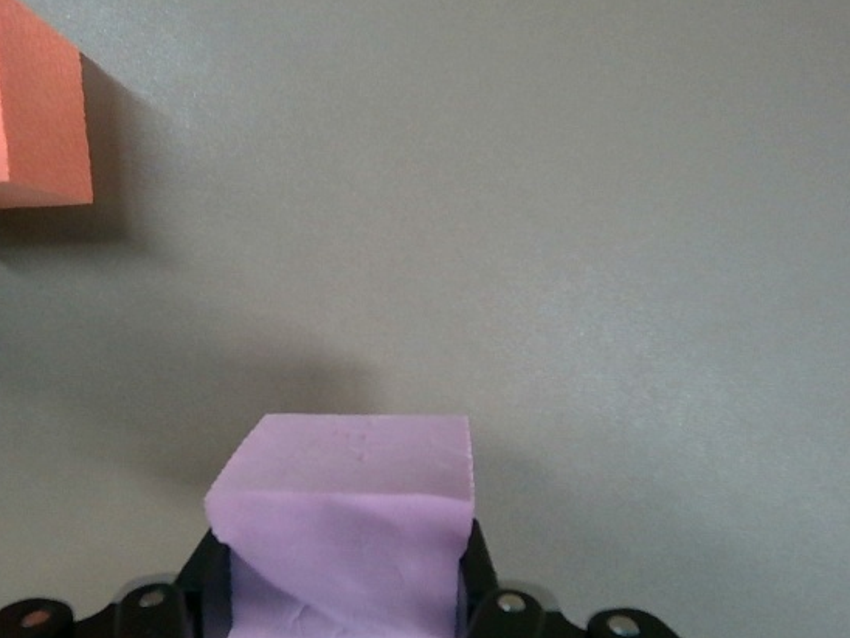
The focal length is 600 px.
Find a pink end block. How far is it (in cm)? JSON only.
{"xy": [340, 511], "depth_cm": 13.5}
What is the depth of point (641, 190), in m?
0.245
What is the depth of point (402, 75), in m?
0.237
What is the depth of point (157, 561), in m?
0.254
